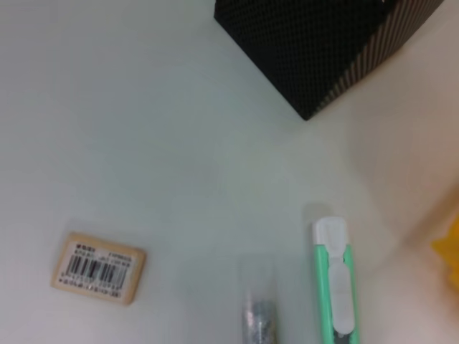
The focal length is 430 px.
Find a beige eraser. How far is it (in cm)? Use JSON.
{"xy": [96, 268], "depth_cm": 17.4}
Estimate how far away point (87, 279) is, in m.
0.173
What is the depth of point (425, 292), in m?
0.197
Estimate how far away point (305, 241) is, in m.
0.196
